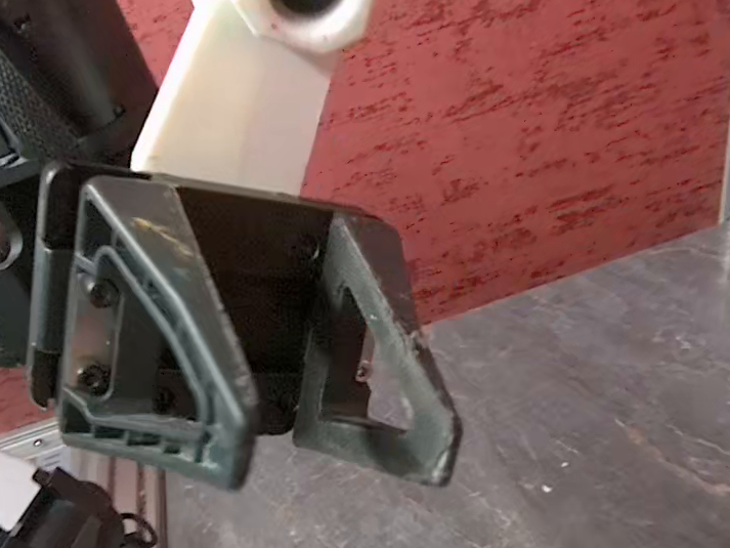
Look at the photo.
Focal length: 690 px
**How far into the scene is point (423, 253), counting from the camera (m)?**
0.793 m

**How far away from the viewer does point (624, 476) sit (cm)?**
54.9 cm

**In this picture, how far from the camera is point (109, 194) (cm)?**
16.1 cm

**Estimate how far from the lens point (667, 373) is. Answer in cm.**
63.7 cm

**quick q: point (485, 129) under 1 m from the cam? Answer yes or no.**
yes

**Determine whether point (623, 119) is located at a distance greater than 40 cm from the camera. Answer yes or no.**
yes

